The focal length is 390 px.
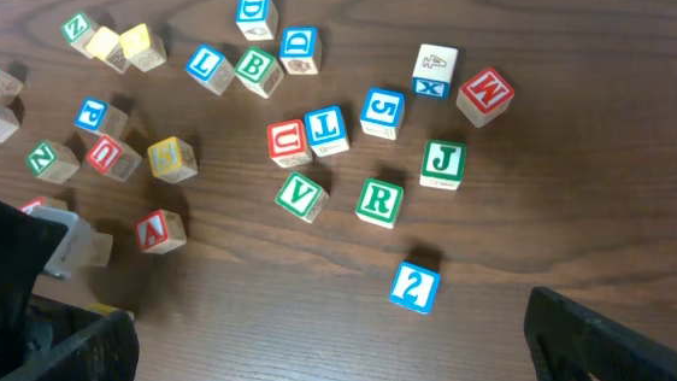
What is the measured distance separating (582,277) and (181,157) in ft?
1.106

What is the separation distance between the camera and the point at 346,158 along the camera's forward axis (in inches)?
13.62

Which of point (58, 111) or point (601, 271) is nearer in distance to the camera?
point (601, 271)

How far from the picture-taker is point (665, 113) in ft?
1.020

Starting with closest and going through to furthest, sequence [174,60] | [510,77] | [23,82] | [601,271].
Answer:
1. [601,271]
2. [510,77]
3. [174,60]
4. [23,82]

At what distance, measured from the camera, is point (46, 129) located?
1.350 feet

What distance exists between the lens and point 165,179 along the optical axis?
353mm

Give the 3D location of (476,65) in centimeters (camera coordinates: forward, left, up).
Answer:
(34.5, -11.9, 10.8)

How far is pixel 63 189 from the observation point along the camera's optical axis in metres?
0.391

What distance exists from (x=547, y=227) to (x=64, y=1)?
570 mm

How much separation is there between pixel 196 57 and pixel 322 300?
0.251m

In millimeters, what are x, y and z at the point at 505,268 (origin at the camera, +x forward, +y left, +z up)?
(306, -127, -60)

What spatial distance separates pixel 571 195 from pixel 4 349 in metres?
0.398

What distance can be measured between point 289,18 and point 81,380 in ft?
1.240

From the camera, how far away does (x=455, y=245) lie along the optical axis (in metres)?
0.315

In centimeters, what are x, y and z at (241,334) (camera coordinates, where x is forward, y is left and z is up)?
(32.8, 8.3, -12.3)

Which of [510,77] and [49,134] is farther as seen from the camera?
[49,134]

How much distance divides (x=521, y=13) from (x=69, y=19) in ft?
1.486

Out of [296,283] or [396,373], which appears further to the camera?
[296,283]

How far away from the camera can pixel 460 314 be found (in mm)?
304

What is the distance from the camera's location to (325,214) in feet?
1.110

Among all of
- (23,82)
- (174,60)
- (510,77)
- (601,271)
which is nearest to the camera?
(601,271)

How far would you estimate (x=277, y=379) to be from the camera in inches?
12.40
